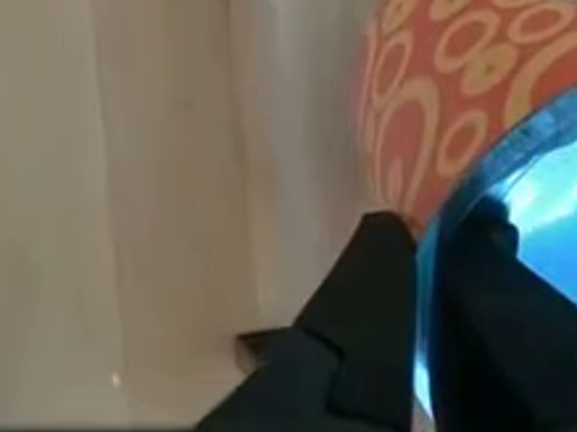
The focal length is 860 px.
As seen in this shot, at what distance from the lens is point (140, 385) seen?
0.30 metres

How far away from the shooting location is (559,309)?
79mm

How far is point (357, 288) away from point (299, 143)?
80 mm

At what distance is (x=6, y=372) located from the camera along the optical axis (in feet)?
0.97

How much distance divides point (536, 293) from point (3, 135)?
24.8cm

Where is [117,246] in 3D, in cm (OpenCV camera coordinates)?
(-5.9, 1.0, 30.1)

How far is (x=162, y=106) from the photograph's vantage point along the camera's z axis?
304 millimetres

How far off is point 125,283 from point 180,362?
0.110ft

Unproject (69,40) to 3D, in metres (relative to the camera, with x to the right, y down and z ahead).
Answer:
(-0.077, -0.062, 0.299)

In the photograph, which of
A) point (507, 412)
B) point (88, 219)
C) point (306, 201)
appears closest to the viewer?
point (507, 412)

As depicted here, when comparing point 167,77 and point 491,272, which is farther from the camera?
point 167,77

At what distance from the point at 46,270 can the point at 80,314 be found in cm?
1.9

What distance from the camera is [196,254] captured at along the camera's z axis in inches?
12.03

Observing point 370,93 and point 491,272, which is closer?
point 491,272

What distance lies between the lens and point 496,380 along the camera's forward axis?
7.1 centimetres

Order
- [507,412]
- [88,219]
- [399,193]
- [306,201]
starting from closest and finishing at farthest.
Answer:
1. [507,412]
2. [399,193]
3. [306,201]
4. [88,219]

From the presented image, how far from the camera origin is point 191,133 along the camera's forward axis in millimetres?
305

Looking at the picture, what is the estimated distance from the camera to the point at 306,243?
0.16 m

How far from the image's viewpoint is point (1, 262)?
295 millimetres

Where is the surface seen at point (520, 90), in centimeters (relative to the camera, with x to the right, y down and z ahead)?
(2.5, -1.3, 8.9)

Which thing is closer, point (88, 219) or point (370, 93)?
point (370, 93)
